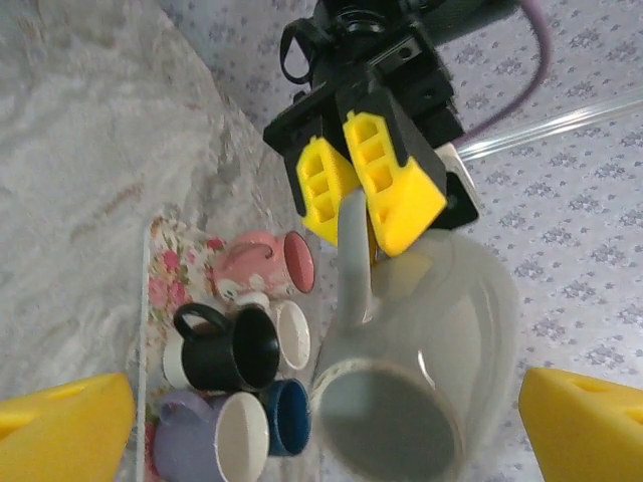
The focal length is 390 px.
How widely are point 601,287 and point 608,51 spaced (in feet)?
1.448

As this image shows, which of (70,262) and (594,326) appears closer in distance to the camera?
(70,262)

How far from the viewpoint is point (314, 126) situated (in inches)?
7.69

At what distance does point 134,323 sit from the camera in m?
0.404

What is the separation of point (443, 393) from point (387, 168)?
0.092 metres

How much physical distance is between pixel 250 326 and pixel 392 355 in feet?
1.144

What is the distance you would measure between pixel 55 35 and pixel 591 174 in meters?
0.898

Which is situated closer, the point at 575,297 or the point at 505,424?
the point at 505,424

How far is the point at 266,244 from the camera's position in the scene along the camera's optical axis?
0.481m

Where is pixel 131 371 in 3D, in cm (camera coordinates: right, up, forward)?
(-19.0, -12.9, 38.7)

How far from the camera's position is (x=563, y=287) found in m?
0.696

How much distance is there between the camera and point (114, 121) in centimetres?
44.8

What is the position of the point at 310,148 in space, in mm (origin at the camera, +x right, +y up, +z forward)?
(-6, 45, 191)

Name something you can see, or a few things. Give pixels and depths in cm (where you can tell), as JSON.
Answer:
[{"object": "black mug", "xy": [236, 346]}, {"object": "lavender mug", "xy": [202, 423], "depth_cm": 35.9}, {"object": "floral mat", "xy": [162, 282], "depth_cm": 45.0}, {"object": "handle", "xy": [352, 265], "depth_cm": 14.0}]

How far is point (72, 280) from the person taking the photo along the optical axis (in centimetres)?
35.6

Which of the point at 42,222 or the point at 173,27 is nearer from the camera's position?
the point at 42,222

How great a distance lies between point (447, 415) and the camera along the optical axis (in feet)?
0.361

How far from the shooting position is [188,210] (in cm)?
53.0
